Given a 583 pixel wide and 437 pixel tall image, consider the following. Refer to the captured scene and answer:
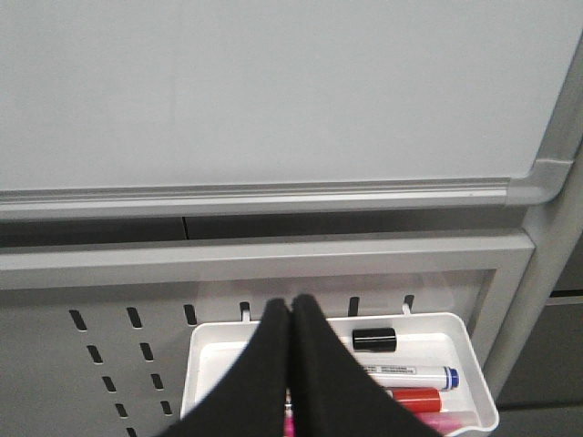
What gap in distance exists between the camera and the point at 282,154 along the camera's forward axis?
0.270 meters

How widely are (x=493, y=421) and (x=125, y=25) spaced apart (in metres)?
0.330

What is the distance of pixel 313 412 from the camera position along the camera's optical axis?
0.068 metres

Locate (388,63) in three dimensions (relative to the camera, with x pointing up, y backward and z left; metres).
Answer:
(0.078, -0.240, -0.050)

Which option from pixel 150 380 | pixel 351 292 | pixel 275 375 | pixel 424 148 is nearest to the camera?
pixel 275 375

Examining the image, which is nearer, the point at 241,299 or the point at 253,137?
the point at 253,137

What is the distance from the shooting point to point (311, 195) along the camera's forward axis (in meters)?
0.287

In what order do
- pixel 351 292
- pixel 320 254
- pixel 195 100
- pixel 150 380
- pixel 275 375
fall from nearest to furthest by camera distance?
pixel 275 375 < pixel 195 100 < pixel 320 254 < pixel 351 292 < pixel 150 380

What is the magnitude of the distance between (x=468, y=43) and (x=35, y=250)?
29.6 centimetres

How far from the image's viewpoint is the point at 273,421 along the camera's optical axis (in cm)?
6.4

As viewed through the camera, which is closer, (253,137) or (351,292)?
(253,137)

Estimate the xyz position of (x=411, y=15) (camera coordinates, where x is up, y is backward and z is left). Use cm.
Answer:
(9.7, -22.6, -5.8)

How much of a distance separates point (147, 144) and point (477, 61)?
0.618ft

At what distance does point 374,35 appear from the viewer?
23.1 centimetres

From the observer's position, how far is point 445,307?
36.5 cm

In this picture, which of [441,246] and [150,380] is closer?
[441,246]

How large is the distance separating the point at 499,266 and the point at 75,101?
300 mm

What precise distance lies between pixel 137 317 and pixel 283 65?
0.225 m

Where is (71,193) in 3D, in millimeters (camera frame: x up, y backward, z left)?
(9, -271, 135)

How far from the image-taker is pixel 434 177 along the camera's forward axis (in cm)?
29.1

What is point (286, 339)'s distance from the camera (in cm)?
9.0

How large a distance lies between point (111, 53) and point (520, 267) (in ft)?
0.991

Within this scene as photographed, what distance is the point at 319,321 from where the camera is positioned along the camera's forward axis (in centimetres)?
9.9
